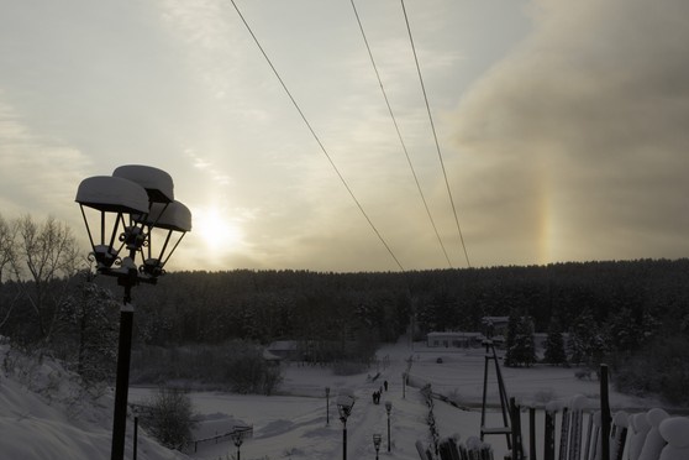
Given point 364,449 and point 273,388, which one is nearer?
point 364,449

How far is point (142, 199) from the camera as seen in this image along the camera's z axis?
23.6 ft

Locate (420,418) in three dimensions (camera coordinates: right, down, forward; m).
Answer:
(5.22, 13.41, 49.19)

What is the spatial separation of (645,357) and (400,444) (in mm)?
55035

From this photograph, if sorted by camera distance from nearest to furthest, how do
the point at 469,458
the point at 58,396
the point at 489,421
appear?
the point at 469,458 → the point at 58,396 → the point at 489,421

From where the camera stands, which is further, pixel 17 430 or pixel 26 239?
pixel 26 239

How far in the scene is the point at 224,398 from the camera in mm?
66702

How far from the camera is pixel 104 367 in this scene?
37.6 metres

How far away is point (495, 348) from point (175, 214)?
37.6ft

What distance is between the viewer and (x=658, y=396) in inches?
2958

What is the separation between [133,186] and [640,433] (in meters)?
5.21

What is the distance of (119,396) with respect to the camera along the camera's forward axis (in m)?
7.09

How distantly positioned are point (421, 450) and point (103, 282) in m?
44.2

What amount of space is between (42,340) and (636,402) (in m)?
58.4

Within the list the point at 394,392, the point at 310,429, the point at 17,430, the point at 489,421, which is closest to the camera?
the point at 17,430

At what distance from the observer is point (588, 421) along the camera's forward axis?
603 cm

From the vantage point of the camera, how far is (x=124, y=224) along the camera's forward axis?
7.28 metres

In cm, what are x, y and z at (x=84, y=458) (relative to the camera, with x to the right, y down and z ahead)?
(-661, 580, 1663)

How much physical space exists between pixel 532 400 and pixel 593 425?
5328 centimetres

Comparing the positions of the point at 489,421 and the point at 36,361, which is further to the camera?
the point at 489,421

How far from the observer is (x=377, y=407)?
180 ft

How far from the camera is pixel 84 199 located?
6960 millimetres

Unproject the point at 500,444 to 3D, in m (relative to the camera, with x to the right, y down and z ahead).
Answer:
(9.70, 13.61, 44.45)
